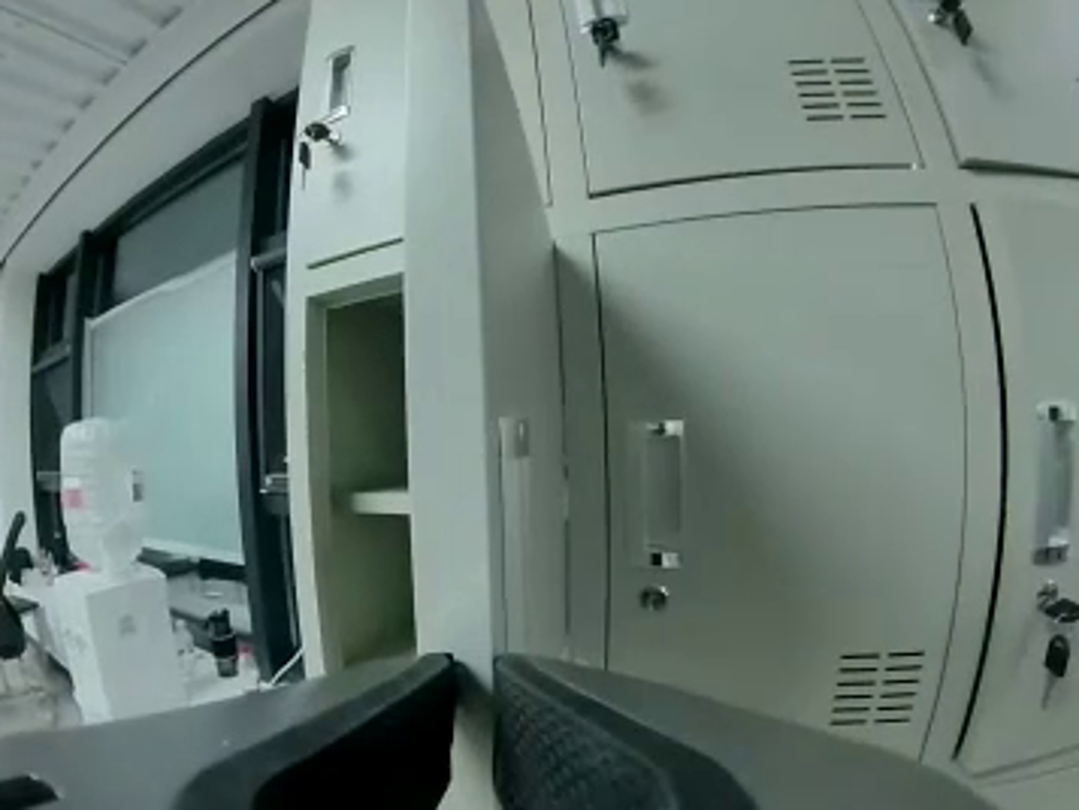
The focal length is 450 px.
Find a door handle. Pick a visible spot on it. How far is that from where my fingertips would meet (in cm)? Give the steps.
Where the fingertips would meet: pixel (452, 648), depth ~ 10.7 cm
Door handle: pixel (660, 439), depth ~ 31.2 cm
Ahead = object depth - fingertip depth = 31.2 - 10.7 = 20.5 cm
Right of the fingertips ~ 13.5 cm
Down from the fingertips ~ -4.9 cm
Distance = sqrt(ahead**2 + right**2 + down**2) = sqrt(20.5**2 + 13.5**2 + (-4.9)**2) = 25.0 cm
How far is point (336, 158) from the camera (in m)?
0.43
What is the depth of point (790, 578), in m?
0.28
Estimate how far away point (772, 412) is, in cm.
28.1
